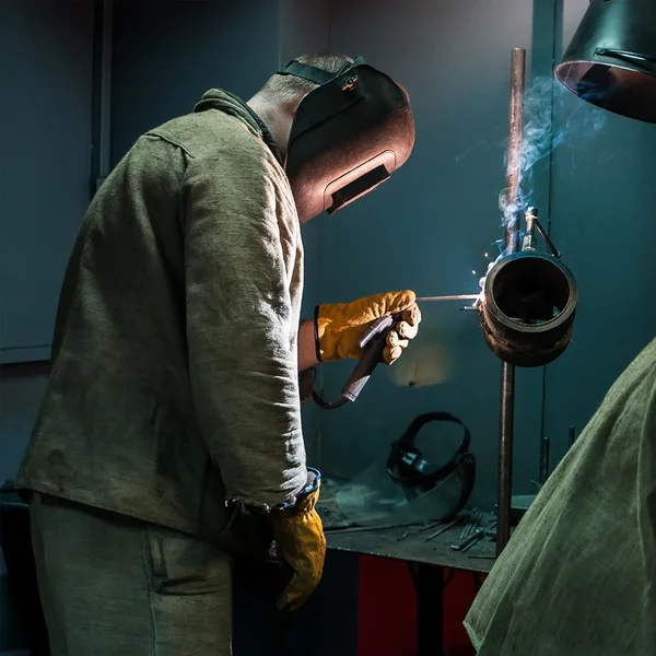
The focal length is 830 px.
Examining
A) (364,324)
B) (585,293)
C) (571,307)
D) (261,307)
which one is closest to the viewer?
(261,307)

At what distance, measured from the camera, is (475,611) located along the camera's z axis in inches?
40.8

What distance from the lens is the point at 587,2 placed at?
2.51 meters

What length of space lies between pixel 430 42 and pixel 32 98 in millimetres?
1348

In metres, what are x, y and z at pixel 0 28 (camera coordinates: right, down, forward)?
(-1.01, -0.92, 2.56)

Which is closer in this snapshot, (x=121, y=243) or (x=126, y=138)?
(x=121, y=243)

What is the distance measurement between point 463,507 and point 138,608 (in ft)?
4.62

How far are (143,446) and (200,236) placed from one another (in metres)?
0.38

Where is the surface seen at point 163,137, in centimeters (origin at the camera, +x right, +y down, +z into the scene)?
(-31, -35, 154)

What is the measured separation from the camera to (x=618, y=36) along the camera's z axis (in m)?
1.45

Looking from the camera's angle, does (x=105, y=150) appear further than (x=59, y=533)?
Yes

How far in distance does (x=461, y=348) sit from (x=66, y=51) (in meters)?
1.70

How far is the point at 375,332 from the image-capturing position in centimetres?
211

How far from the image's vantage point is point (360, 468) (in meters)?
3.02

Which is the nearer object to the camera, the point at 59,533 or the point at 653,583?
the point at 653,583

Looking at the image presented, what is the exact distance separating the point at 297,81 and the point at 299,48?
3.90 ft

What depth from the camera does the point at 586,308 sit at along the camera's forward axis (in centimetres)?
262

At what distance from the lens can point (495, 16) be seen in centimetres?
271

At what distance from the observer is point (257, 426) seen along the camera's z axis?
1.36 m

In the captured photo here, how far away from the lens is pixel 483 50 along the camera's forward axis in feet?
8.98

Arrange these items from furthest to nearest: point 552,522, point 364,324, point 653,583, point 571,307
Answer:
1. point 364,324
2. point 571,307
3. point 552,522
4. point 653,583

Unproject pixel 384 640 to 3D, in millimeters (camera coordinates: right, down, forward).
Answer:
(187, 1034, 2744)

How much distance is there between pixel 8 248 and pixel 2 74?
1.78 feet
